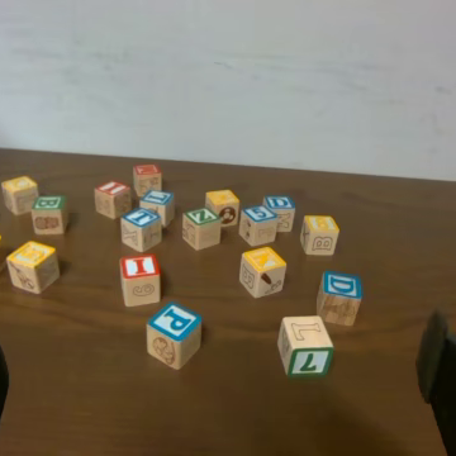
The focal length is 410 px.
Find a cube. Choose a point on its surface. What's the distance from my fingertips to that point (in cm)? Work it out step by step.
Where the fingertips would meet: pixel (209, 377), depth ≈ 9.5 cm
Cube: pixel (176, 323), depth ≈ 29.3 cm
Forward = object depth − fingertip depth = 29.3 − 9.5 = 19.8 cm
Right of the fingertips ≈ -2.3 cm
Down from the fingertips ≈ 3.4 cm
Straight-line distance = √(forward² + right² + down²) = √(19.8² + (-2.3)² + 3.4²) = 20.2 cm
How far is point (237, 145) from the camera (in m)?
0.60
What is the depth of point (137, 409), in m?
0.27
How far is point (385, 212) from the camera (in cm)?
52.2
